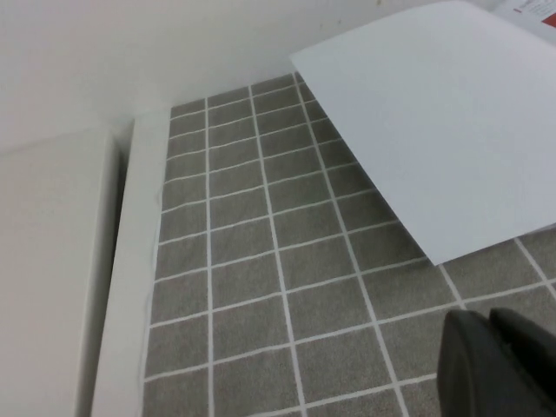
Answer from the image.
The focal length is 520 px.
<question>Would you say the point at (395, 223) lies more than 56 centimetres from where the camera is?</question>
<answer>nope</answer>
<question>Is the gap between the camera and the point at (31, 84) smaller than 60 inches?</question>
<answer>yep</answer>
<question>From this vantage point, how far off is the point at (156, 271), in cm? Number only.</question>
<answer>40.3</answer>
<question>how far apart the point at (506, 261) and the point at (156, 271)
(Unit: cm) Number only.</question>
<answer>24.6</answer>
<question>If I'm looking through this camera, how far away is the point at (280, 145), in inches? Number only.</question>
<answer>19.5</answer>
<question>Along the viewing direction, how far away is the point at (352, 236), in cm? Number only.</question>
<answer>37.7</answer>
